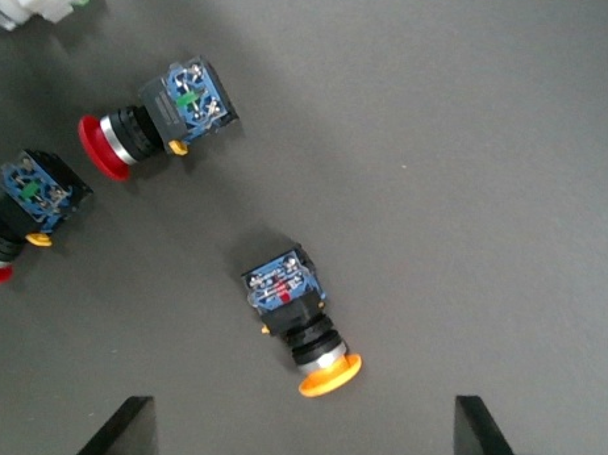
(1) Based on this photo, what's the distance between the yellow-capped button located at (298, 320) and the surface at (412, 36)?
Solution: 6.6 in
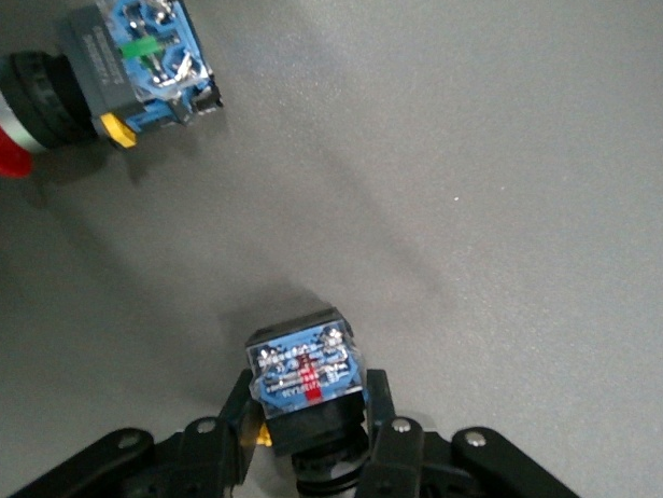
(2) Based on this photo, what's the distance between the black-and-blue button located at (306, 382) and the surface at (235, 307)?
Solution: 1.8 in
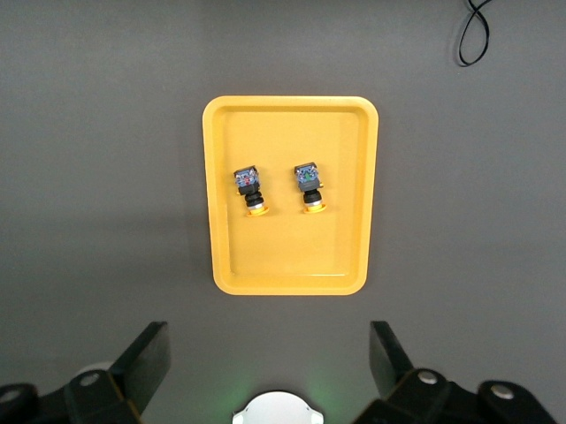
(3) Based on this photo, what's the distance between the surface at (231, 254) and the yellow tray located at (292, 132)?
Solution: 9.3 in
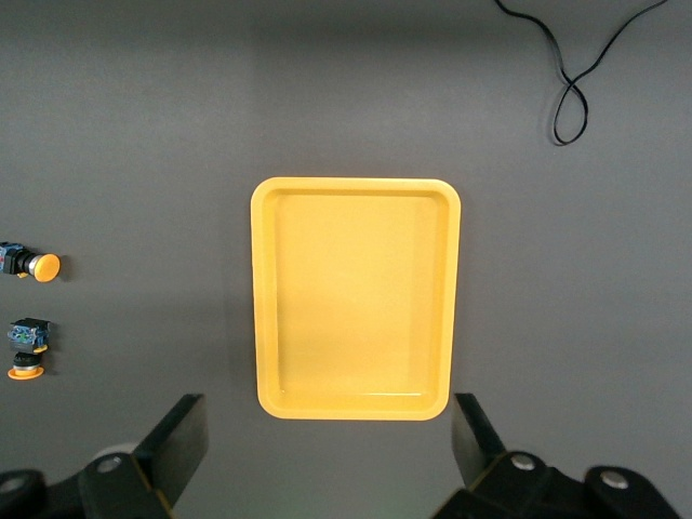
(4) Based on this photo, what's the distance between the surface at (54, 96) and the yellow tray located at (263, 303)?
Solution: 14.8 in
